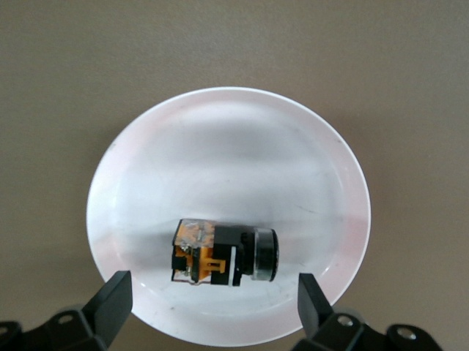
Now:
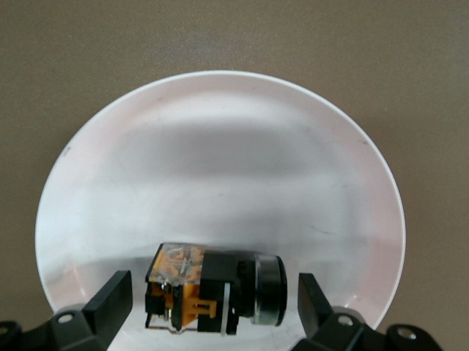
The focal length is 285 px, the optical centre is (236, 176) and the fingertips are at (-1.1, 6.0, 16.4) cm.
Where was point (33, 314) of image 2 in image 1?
[83, 274]
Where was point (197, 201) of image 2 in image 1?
[209, 186]
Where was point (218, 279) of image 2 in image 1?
[227, 243]
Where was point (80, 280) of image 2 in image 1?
[117, 247]
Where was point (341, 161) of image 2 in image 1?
[322, 155]
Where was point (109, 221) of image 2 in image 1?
[140, 202]
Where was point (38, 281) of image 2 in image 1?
[88, 247]
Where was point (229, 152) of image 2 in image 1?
[235, 147]
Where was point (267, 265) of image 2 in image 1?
[263, 235]
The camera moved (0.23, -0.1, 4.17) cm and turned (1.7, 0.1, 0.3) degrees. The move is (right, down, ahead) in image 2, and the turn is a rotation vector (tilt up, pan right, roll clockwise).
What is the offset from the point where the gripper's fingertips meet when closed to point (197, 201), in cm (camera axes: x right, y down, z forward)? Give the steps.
Match in image 1: (209, 186)
Lens distortion: small
With the camera's turn undone = (209, 186) rotated by (-1.7, -0.1, -0.3) degrees = (209, 195)
Shift in x = 209 - 197 = 12 px
Pixels from centre = 209 - 236 = -27 px
Depth = (focal length * move right - pixels from centre * move ahead) / shift = (285 * 0.23 - (-27) * 4.17) / 12 = (65.55 - (-112.59)) / 12 = 178.14 / 12 = 14.8 cm
Right of the camera = (x - centre x) * depth / focal length = (197 - 236) * 14.8 / 285 = -2.0 cm
Down from the camera = (y - centre y) * depth / focal length = (201 - 176) * 14.8 / 285 = 1.3 cm
Offset = (right, down, depth) - fingertips = (-2.0, 1.3, 14.8) - (-1.1, 6.0, 16.4) = (-0.9, -4.7, -1.6) cm
Between the fingers? no
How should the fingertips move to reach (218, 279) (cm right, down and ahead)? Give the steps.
Match in image 1: (227, 243)
Lens distortion: small
With the camera's turn undone = (227, 243) rotated by (-1.7, -0.1, -0.3) degrees = (227, 252)
Shift in y = 252 - 279 = -27 px
Pixels from centre = 252 - 176 = 76 px
Depth = (focal length * move down - pixels from centre * move ahead) / shift = (285 * (-0.1) - 76 * 4.17) / (-27) = (-28.5 - 316.92) / (-27) = -345.42 / (-27) = 12.8 cm
Right of the camera = (x - centre x) * depth / focal length = (218 - 236) * 12.8 / 285 = -0.8 cm
Down from the camera = (y - centre y) * depth / focal length = (279 - 176) * 12.8 / 285 = 4.6 cm
Offset = (right, down, depth) - fingertips = (-0.8, 4.6, 12.8) - (-1.1, 6.0, 16.4) = (0.3, -1.4, -3.6) cm
Between the fingers? maybe
